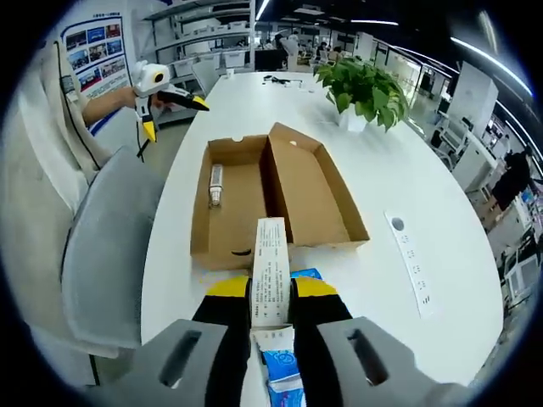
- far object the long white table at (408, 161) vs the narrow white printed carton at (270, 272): the long white table
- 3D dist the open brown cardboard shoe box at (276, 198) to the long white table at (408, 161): 58.3 centimeters
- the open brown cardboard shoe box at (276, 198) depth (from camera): 35.4 centimeters
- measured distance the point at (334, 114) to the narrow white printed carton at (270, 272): 81.8 centimeters
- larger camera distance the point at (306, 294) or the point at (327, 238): the point at (327, 238)
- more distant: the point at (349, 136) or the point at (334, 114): the point at (334, 114)
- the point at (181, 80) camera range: 168.2 centimeters
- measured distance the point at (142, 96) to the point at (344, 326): 45.3 centimeters
